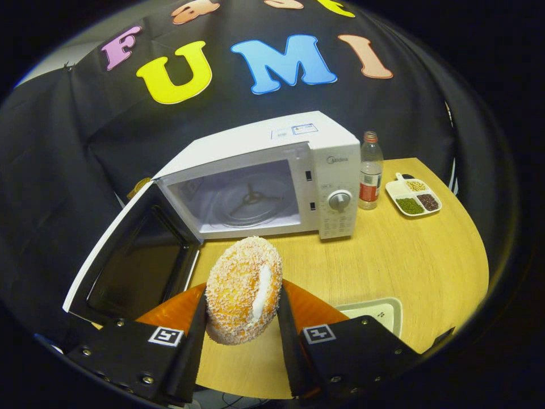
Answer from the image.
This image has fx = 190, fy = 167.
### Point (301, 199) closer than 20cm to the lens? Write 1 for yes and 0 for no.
0

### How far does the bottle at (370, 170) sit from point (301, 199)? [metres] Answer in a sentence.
The distance of point (301, 199) from the bottle at (370, 170) is about 0.182m.

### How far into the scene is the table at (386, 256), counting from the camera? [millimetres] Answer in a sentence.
Measured from the camera, the table at (386, 256) is 315mm away.

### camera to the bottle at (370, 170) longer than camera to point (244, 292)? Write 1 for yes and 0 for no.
1

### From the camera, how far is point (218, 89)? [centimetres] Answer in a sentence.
The camera is separated from point (218, 89) by 51.4cm.

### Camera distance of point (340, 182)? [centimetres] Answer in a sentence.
In this image, the depth of point (340, 182) is roughly 28.3cm.

